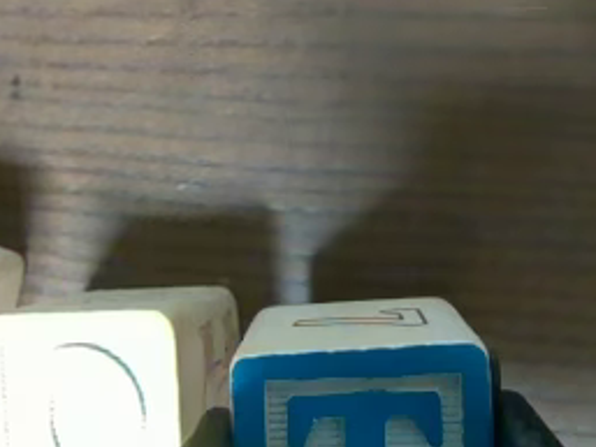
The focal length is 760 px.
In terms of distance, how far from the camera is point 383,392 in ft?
0.281

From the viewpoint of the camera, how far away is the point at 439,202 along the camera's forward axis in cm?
12.6

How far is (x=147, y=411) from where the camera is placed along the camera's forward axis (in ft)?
0.348

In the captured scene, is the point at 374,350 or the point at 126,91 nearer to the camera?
the point at 374,350

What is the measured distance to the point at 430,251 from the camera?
127 millimetres

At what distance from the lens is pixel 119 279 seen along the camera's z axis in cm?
13.9

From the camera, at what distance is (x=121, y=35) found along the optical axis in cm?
13.7

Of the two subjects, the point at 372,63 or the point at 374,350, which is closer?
the point at 374,350

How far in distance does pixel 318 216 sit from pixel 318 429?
5.1 cm

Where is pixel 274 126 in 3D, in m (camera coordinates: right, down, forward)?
(-0.004, -0.017, 0.132)

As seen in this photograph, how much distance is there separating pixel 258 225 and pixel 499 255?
0.137ft

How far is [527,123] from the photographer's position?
12.3cm

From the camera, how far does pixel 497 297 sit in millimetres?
125

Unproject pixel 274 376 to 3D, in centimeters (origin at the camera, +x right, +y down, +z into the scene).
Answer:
(-0.2, 1.7, 8.6)

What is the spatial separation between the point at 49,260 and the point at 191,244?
27 millimetres

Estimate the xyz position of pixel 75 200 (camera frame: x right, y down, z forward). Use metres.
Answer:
(-0.040, -0.004, 0.140)

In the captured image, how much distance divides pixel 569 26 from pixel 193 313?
76 mm

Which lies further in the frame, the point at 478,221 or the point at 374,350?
the point at 478,221

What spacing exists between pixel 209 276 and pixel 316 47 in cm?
4.4

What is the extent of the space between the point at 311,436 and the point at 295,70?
0.068 meters

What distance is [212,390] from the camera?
0.384 feet
